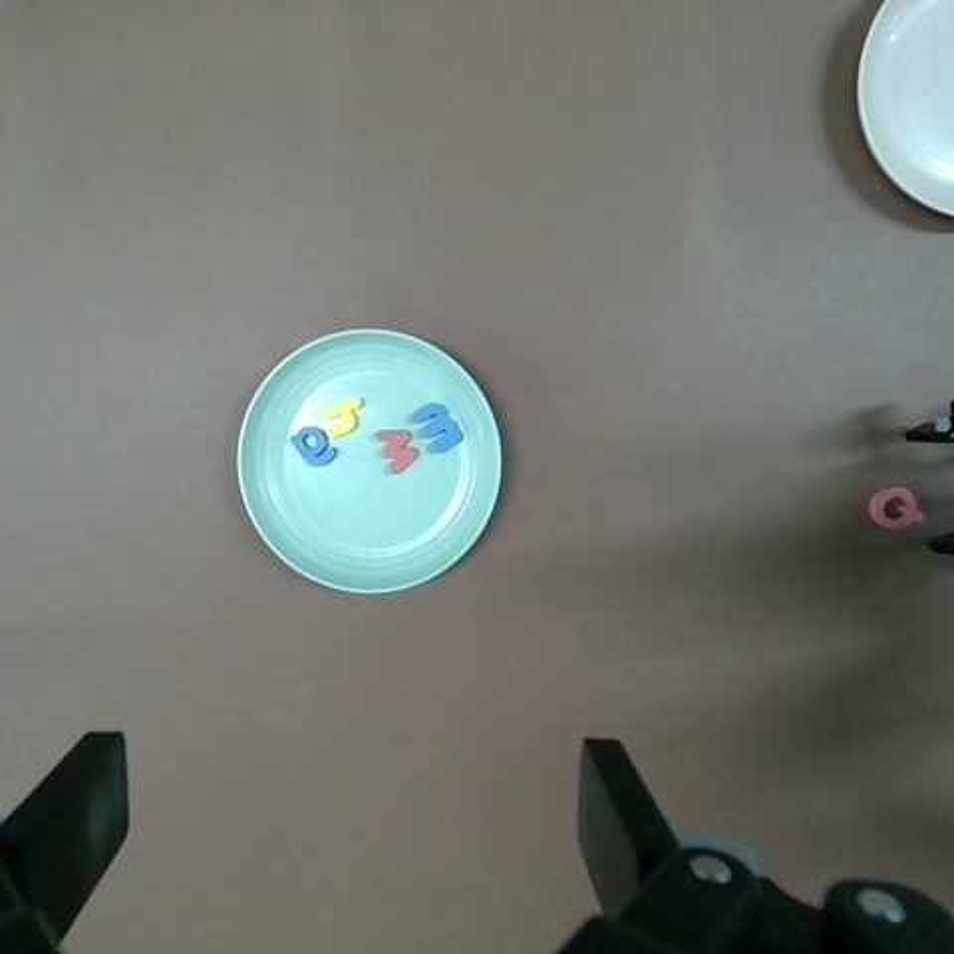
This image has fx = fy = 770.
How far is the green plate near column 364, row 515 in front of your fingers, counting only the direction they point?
Roughly 17.3 in.
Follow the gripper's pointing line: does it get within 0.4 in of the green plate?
Nope
